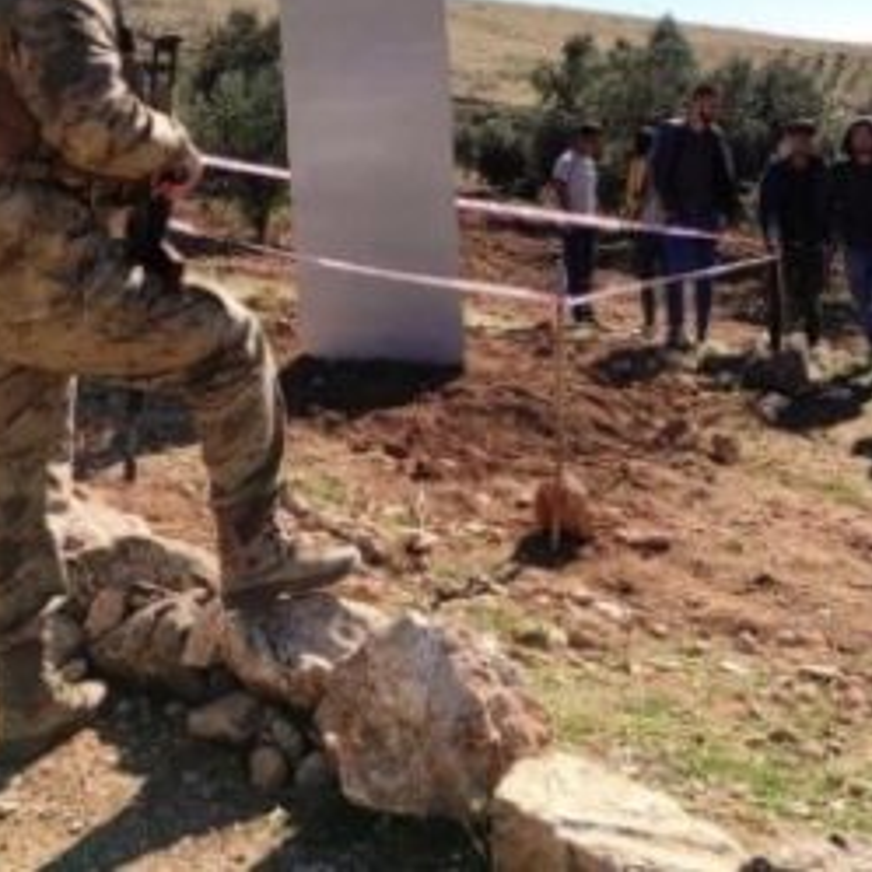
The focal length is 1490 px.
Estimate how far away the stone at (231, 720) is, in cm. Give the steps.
Edges: (187, 715), (263, 715)
Real size ≈ 19.4 cm
Apparent size = 263 − 187 = 76 px
Depth = focal length × real size ÷ apparent size = 1490 × 19.4 ÷ 76 = 380.3 cm
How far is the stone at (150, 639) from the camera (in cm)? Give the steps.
Edges: (97, 670), (206, 670)
Real size ≈ 29.9 cm
Apparent size = 206 − 97 = 109 px
Depth = focal length × real size ÷ apparent size = 1490 × 29.9 ÷ 109 = 408.7 cm
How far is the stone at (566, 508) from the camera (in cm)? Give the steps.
Edges: (562, 469), (562, 545)
Real size ≈ 29.8 cm
Apparent size = 545 − 469 = 76 px
Depth = focal length × real size ÷ apparent size = 1490 × 29.8 ÷ 76 = 584.2 cm
